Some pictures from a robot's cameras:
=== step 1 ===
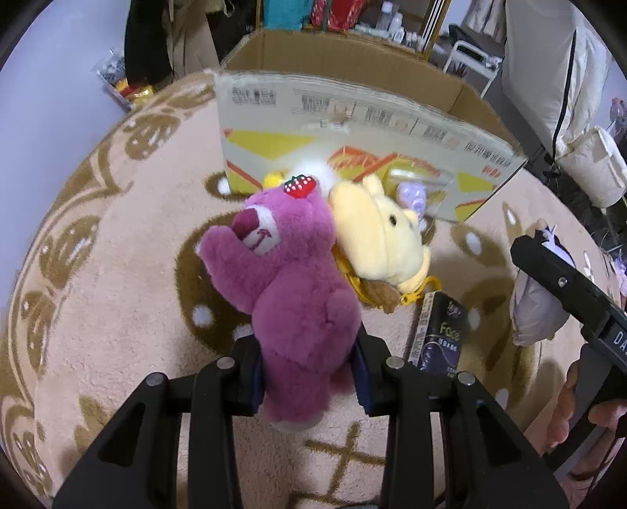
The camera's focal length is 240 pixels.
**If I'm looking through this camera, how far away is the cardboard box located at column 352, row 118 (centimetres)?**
About 12.6 centimeters

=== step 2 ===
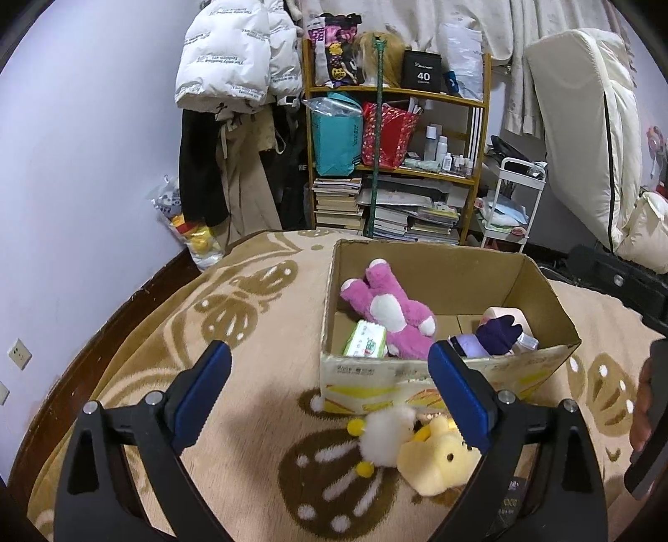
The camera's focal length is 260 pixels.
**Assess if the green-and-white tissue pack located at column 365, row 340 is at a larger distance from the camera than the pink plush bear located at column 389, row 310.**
No

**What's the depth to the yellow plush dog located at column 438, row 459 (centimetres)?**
About 13.6 centimeters

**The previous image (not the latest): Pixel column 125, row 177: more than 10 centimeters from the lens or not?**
Yes

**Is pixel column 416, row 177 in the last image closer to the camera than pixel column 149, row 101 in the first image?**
No

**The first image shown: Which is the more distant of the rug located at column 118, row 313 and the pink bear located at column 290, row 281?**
The rug

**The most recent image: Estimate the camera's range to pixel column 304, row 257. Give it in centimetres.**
About 45.5 centimeters

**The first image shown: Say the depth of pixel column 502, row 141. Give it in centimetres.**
About 12.2 centimeters

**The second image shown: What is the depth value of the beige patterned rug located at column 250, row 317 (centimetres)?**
About 34.3 centimeters

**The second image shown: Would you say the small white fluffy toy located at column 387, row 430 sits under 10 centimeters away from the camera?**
No

